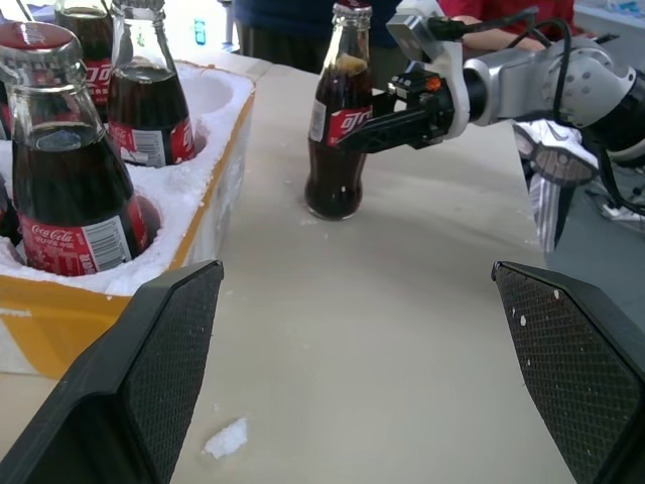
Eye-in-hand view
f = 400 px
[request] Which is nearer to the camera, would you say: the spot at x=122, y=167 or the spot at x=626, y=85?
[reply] The nearer one is the spot at x=122, y=167.
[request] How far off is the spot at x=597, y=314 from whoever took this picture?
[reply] 6.9 centimeters, roughly.
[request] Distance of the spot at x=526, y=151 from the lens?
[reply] 99.9 centimeters, roughly.
